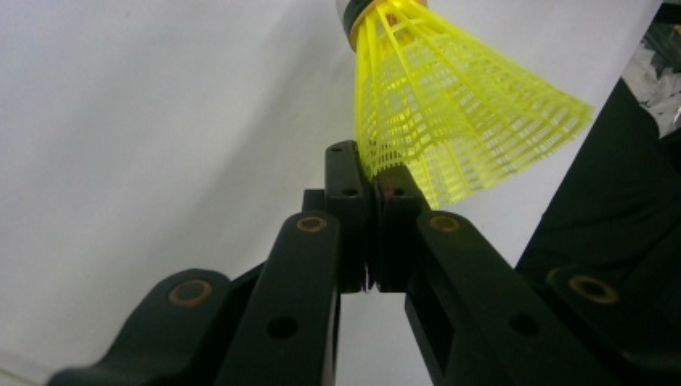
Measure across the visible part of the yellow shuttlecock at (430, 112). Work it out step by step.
Physical size ≈ 4.3 cm
Endpoints: (399, 163), (476, 40)
Apparent size = √((476 − 399)² + (163 − 40)²) = 145 px
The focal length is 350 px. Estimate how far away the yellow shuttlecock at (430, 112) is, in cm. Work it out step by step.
Depth = focal length × physical size ÷ apparent size = 350 × 4.3 ÷ 145 = 10.4 cm
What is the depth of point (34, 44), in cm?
11.6
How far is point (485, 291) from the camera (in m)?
0.059
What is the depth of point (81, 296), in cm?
12.4
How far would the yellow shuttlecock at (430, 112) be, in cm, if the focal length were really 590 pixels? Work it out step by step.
Depth = focal length × physical size ÷ apparent size = 590 × 4.3 ÷ 145 = 17.5 cm
